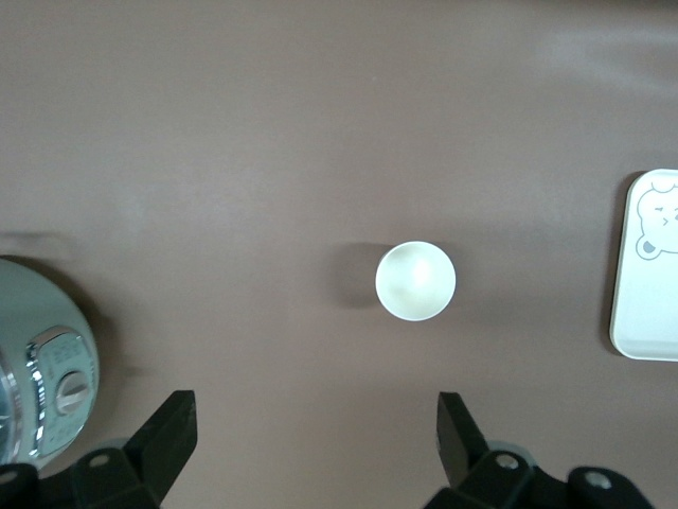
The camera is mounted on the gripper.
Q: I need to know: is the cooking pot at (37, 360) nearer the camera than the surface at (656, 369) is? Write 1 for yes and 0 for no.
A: 1
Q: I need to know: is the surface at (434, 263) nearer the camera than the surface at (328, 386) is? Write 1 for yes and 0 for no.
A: 1
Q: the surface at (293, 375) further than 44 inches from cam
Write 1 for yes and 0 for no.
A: 0
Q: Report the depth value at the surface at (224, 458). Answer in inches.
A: 20 inches
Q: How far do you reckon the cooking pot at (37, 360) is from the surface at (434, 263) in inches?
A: 15 inches
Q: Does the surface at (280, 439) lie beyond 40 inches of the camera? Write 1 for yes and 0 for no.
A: 0
